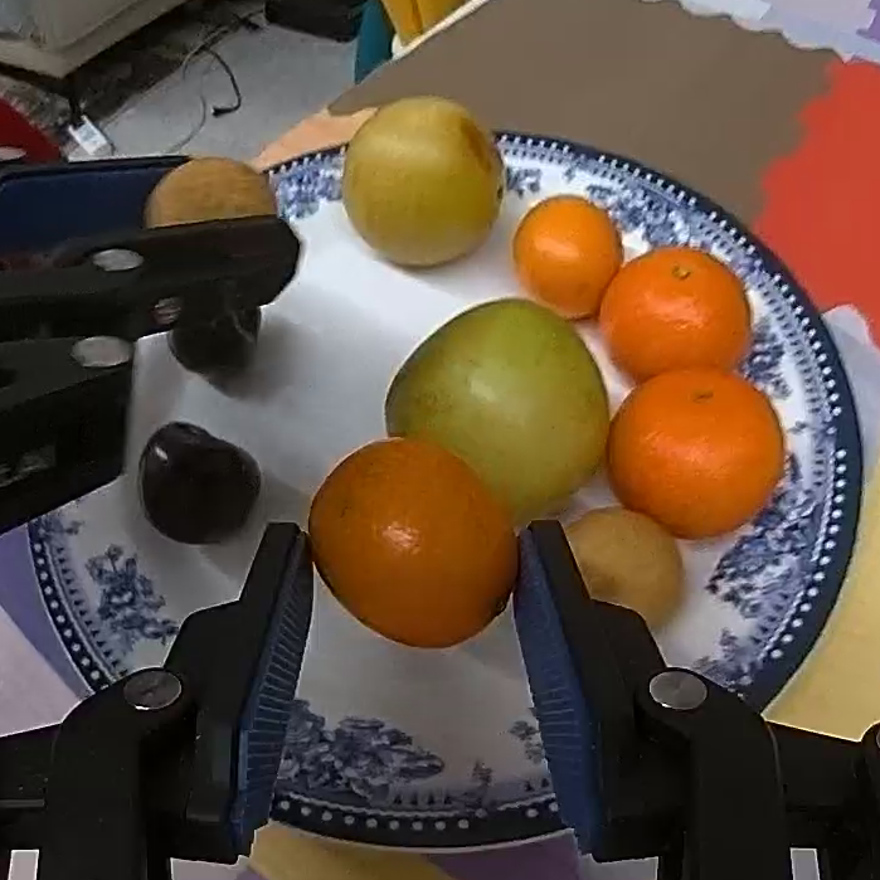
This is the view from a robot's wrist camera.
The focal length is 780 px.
Which sits closer to the camera, the blue-and-white plate at [417, 749] or the orange at [411, 539], in this frame?
the orange
Across, is the orange at [411, 539] bigger than 46 mm?
no
